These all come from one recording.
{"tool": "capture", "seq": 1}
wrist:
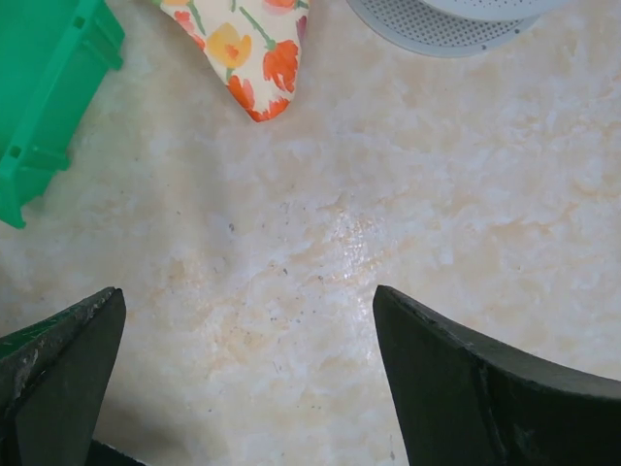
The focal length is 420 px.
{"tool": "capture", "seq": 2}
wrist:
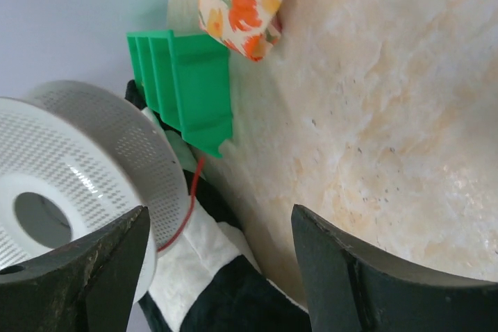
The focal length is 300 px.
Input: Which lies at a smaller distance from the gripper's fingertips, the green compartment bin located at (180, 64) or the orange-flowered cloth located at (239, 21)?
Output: orange-flowered cloth
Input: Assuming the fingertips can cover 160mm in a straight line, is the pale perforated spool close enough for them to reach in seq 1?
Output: nope
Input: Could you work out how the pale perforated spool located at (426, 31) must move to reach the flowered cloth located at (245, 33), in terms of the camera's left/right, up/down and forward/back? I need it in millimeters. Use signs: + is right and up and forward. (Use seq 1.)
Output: [-144, -29, -55]
